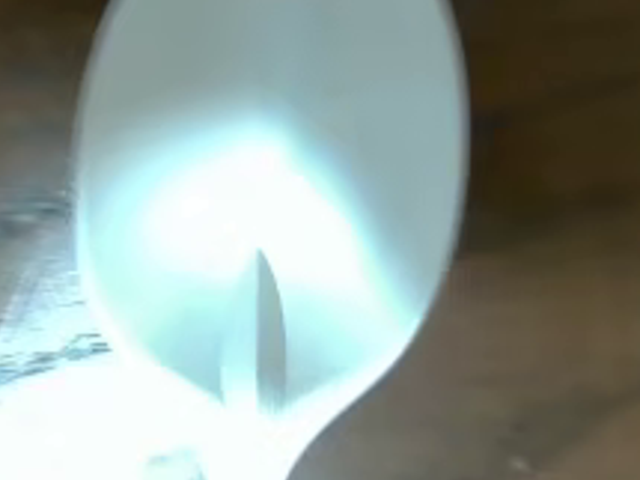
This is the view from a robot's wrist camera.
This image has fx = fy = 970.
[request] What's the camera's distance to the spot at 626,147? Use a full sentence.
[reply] The camera is separated from the spot at 626,147 by 111 mm.
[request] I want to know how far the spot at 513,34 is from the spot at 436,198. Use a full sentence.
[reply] As the crow flies, the spot at 513,34 to the spot at 436,198 is 20 mm.
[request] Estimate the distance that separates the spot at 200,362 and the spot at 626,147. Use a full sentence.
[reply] The distance from the spot at 200,362 to the spot at 626,147 is 53 mm.
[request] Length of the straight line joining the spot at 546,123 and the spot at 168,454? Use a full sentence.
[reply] The real-world distance between the spot at 546,123 and the spot at 168,454 is approximately 60 mm.
